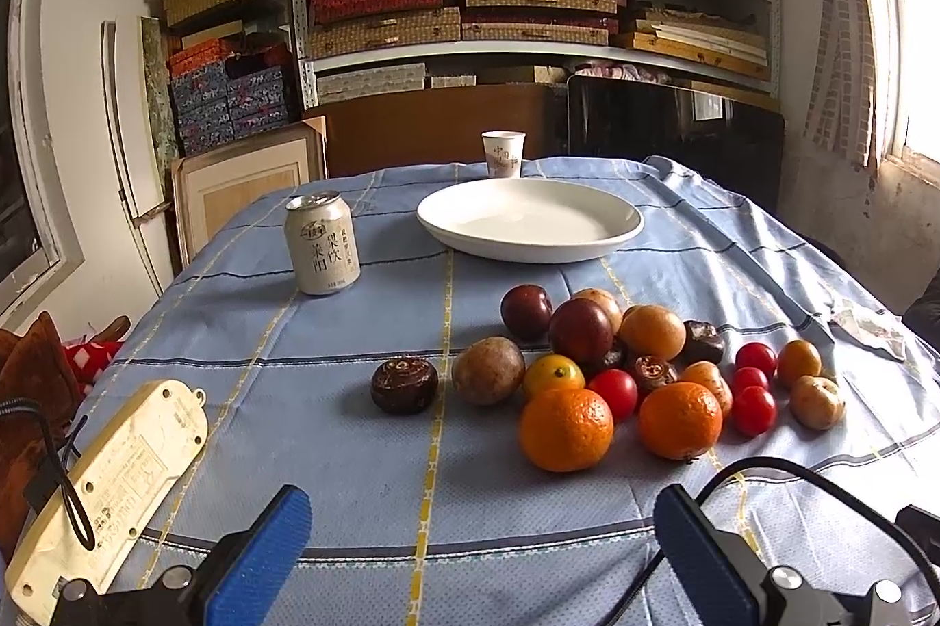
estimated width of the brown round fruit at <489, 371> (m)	0.044
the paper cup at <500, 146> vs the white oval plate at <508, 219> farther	paper cup
